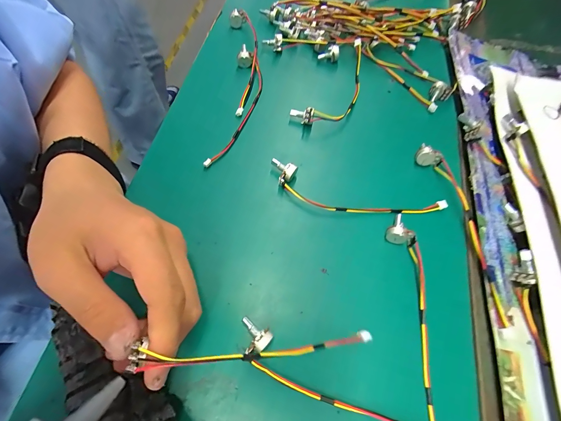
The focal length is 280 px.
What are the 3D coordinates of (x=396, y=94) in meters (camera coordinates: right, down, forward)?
(0.132, -0.132, 0.320)

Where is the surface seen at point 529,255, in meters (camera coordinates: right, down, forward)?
(0.189, 0.034, 0.213)

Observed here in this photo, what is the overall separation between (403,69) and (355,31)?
0.07 meters

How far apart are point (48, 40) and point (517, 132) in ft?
1.43

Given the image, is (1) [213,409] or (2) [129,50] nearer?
(1) [213,409]

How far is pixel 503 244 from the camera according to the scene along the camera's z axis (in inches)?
9.28

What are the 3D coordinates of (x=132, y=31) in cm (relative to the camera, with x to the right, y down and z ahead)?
(-40.2, -48.6, 76.0)

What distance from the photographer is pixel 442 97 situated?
306 millimetres

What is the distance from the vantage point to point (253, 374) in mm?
196

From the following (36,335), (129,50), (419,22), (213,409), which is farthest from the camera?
(129,50)

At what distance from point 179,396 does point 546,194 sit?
1.065ft

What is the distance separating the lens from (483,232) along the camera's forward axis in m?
0.23

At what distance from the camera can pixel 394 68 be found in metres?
0.33

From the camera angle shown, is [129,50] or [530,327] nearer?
[530,327]

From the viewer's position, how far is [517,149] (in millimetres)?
255

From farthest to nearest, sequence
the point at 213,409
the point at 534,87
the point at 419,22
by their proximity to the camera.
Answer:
the point at 419,22 → the point at 534,87 → the point at 213,409

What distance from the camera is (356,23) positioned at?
328 millimetres

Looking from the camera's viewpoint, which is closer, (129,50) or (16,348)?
(16,348)

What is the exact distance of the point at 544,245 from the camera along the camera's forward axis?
21.2 cm

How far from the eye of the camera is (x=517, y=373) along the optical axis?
7.55 inches

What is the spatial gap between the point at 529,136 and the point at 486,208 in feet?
0.26

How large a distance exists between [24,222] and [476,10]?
54.2 cm

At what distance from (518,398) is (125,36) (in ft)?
3.27
